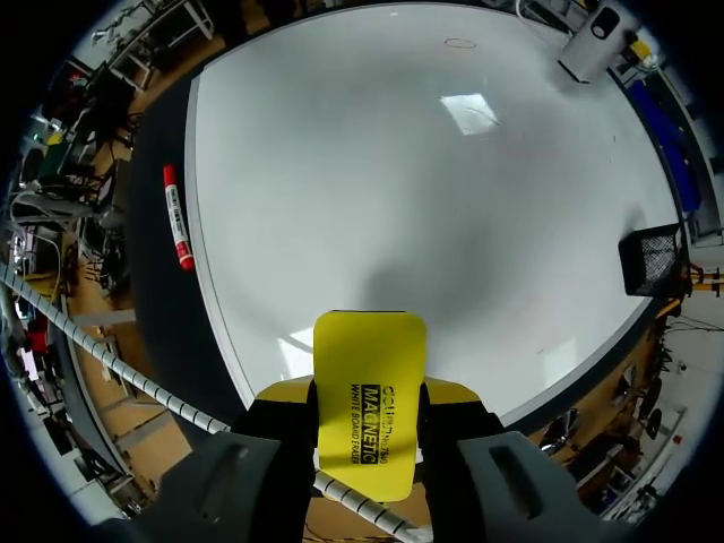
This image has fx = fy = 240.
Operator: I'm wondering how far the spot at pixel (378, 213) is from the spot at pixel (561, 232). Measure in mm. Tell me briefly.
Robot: The distance is about 180 millimeters.
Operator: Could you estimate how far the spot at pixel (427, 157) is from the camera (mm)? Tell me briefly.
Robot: Close to 179 millimeters.
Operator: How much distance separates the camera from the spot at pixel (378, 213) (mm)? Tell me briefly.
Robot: Its depth is about 180 millimeters.
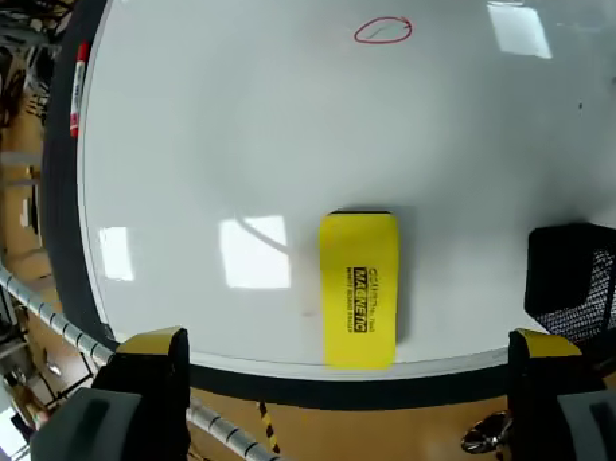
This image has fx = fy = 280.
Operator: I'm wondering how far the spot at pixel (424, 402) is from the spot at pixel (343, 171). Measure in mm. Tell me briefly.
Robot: The distance is about 214 millimeters.
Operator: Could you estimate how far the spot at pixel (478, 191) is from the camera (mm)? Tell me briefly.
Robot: Close to 170 millimeters.
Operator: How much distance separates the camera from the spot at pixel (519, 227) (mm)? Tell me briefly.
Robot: Its depth is about 165 millimeters.
